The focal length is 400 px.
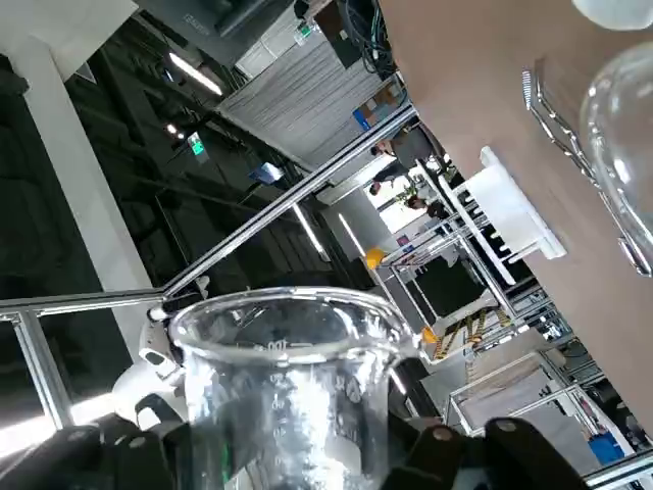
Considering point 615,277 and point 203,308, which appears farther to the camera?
point 615,277

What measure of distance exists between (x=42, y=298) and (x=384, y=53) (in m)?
1.080

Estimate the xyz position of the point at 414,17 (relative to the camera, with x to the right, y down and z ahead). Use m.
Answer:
(0.130, -0.343, 0.588)

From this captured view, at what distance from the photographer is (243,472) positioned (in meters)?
0.092

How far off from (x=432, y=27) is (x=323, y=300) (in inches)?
21.09

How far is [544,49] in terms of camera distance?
12.10 inches

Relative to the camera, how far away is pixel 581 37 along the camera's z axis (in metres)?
0.255

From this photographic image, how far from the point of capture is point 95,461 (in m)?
0.093

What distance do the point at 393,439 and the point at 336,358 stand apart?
30 millimetres

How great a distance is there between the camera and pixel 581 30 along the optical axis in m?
0.251

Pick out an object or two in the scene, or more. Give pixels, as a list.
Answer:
- clear glass (286, 389)

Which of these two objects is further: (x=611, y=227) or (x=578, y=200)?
(x=578, y=200)

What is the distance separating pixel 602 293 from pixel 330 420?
625 millimetres

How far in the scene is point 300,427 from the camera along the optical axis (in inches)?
3.64

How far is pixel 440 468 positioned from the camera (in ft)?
0.298

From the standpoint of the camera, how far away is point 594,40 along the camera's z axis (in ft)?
0.805

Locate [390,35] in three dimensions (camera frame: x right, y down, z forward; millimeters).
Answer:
(134, -455, 845)
